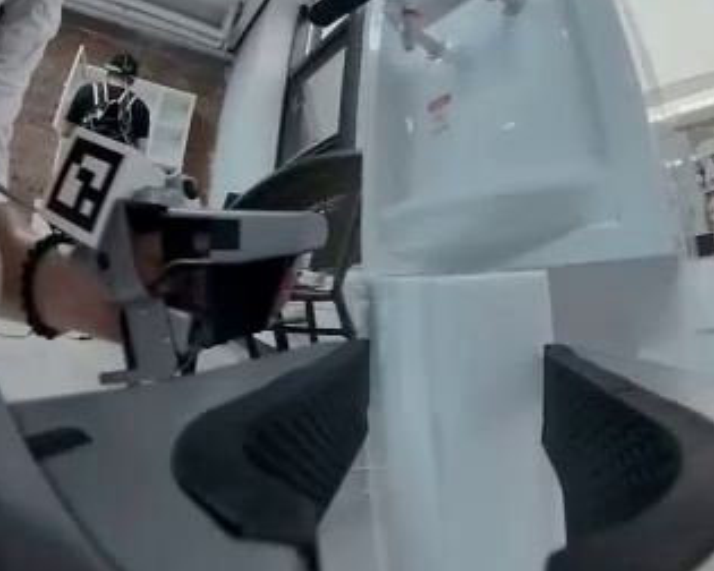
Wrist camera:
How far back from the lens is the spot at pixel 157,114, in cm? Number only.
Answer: 257.7
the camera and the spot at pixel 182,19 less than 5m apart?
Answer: Yes
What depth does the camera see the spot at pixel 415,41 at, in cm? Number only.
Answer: 28.8
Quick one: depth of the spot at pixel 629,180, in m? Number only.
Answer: 0.144
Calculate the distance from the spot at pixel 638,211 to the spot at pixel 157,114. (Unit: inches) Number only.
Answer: 130.8
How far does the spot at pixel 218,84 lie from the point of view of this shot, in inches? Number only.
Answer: 117.5
